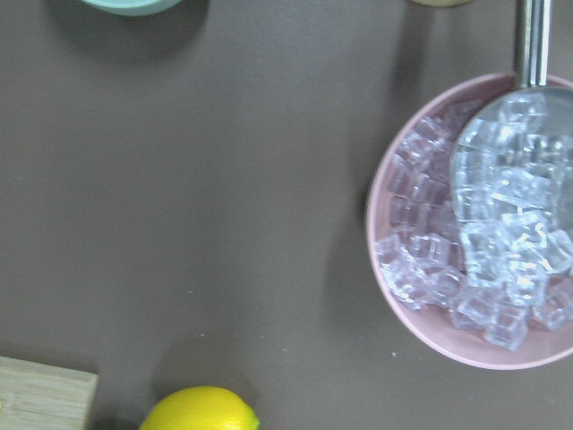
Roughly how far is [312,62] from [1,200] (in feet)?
1.02

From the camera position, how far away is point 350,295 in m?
0.39

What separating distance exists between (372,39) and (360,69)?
2.9 centimetres

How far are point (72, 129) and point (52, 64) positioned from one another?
0.06 metres

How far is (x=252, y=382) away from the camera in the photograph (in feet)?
1.29

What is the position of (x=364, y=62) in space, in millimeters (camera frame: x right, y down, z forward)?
(72, -140, 382)

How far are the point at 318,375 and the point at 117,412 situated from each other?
0.633ft

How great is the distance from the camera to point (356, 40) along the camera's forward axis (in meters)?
0.38

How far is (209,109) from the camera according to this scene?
0.38 m

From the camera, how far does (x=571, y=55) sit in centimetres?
38.4

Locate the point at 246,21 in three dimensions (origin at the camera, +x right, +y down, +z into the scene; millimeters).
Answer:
(-36, -174, 375)

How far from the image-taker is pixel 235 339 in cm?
39.1

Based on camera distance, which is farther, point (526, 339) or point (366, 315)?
point (366, 315)

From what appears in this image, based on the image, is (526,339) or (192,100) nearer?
(526,339)

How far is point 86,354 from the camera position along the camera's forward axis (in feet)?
1.26

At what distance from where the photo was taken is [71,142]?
0.37m

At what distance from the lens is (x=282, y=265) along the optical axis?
0.39m

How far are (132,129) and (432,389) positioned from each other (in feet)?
1.24

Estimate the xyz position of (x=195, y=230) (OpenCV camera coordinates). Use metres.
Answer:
(-0.085, 0.016, 0.383)

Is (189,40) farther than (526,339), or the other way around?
(189,40)

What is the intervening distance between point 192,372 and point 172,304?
68mm
